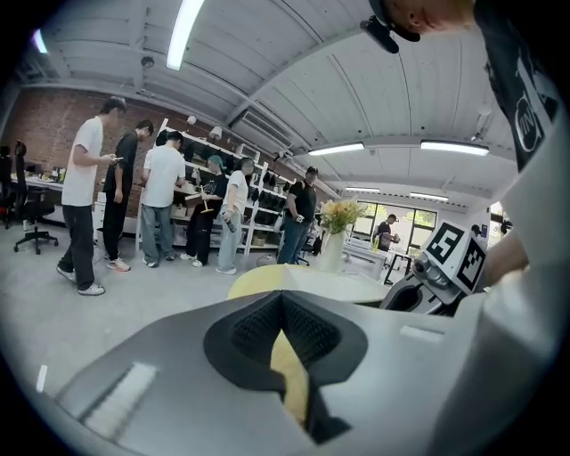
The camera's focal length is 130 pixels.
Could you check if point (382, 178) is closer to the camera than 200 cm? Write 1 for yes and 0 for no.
0
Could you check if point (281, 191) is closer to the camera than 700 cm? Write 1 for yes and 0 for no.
1
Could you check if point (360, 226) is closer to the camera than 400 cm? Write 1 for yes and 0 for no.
0
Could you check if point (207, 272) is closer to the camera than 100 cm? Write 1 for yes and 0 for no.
0
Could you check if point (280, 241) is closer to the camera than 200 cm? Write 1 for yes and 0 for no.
0
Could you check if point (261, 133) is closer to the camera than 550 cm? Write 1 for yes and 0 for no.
1
